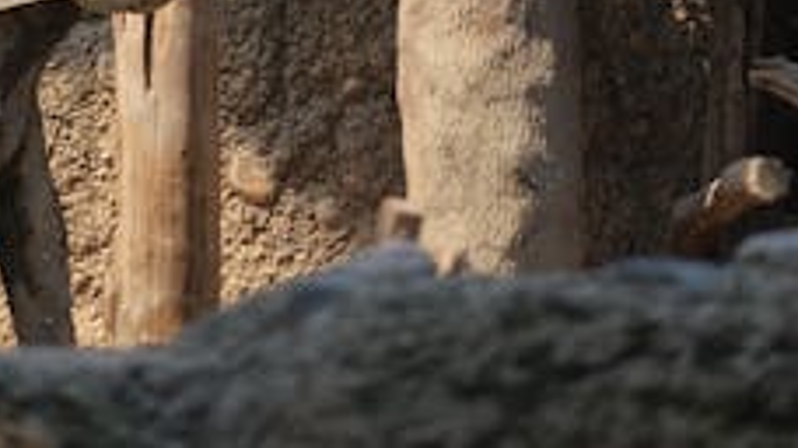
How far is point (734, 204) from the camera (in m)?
19.094
